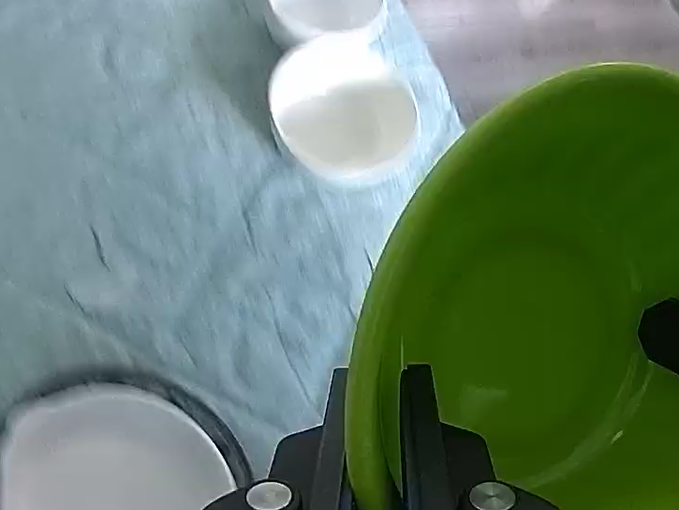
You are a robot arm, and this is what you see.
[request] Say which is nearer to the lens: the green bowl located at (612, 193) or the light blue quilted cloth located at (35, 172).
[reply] green bowl
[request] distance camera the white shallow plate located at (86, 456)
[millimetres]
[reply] 307
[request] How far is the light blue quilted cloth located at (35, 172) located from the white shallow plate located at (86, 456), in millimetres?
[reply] 200
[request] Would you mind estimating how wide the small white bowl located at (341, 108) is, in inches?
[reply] 4.7
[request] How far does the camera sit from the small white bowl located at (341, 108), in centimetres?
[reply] 45.6
